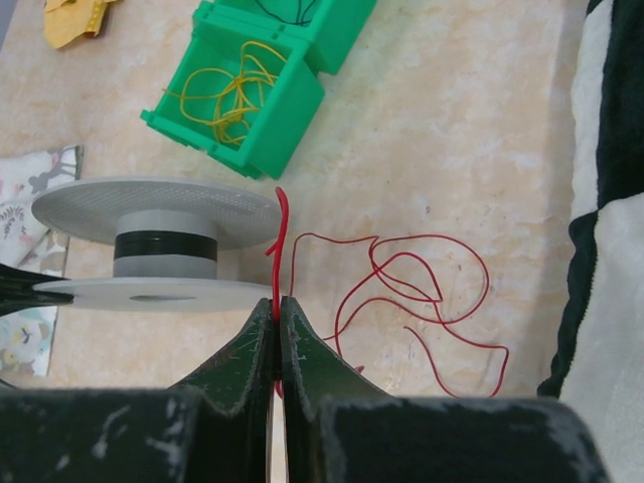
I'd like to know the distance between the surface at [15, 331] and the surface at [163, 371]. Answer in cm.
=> 24.6 centimetres
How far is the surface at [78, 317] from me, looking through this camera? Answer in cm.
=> 50.1 centimetres
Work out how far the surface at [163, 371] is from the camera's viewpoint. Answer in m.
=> 0.444 metres
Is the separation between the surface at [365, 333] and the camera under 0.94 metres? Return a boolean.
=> true
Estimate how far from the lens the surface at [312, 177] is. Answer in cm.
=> 42.9 centimetres
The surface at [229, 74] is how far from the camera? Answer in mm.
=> 477 millimetres
